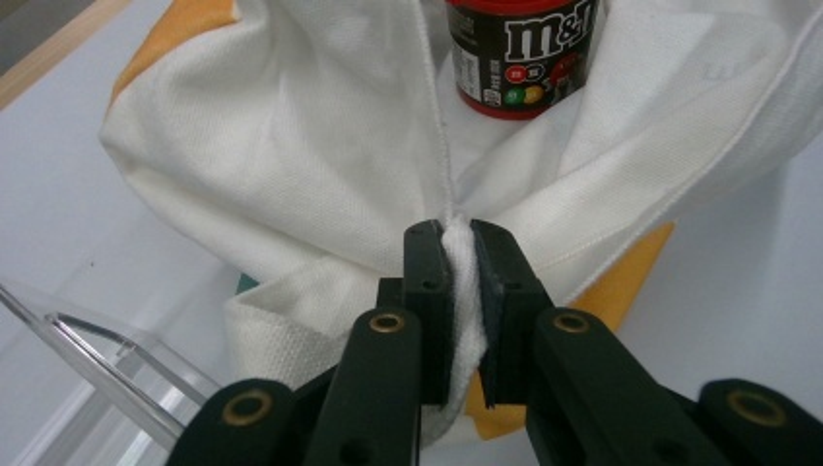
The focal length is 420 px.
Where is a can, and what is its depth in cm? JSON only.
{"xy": [521, 39], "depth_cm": 16.5}
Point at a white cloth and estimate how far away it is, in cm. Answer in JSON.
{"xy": [290, 133], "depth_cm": 11.4}
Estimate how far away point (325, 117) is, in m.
0.116
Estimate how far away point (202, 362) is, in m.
0.172
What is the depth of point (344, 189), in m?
0.112
